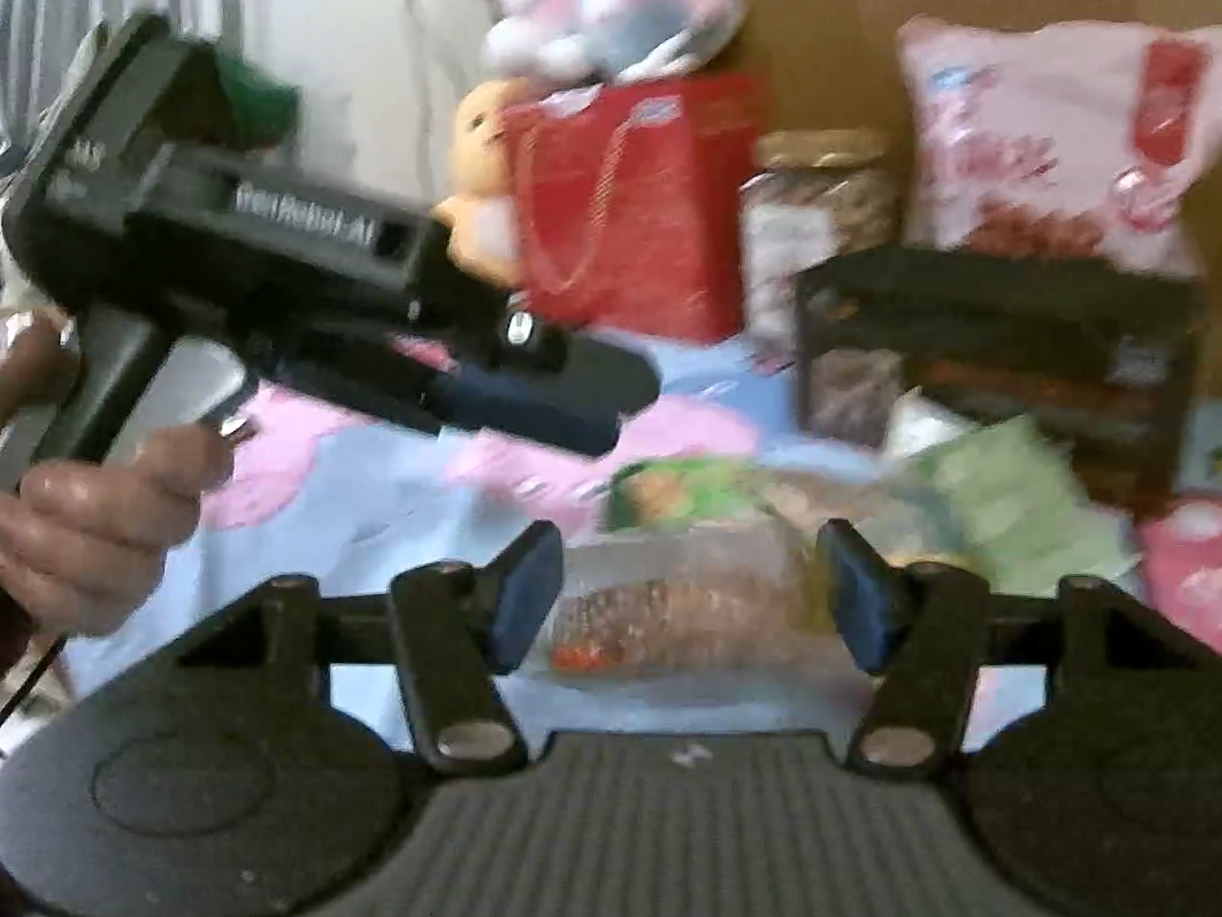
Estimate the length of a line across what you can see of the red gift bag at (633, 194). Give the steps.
True size ≈ 18.5 cm
Edges: (633, 85), (633, 331)
Size in the image = 331 - 85 = 246 px
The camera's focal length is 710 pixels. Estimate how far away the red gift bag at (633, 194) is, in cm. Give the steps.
Depth = focal length · true size / size in the image = 710 · 18.5 / 246 = 53.4 cm
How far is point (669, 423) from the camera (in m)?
0.391
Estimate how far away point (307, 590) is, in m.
0.078
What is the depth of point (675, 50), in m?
0.472
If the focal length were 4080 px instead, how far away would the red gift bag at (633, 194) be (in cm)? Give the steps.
Depth = focal length · true size / size in the image = 4080 · 18.5 / 246 = 306.8 cm
